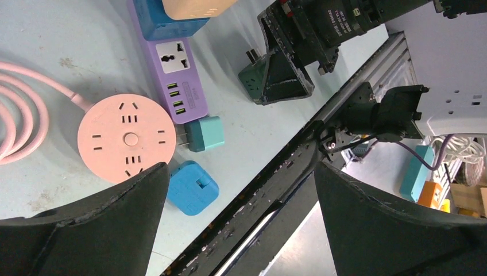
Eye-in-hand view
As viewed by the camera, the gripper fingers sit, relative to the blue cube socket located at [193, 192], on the right.
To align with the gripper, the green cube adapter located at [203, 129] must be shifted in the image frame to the right.
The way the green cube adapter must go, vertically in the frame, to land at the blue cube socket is down.
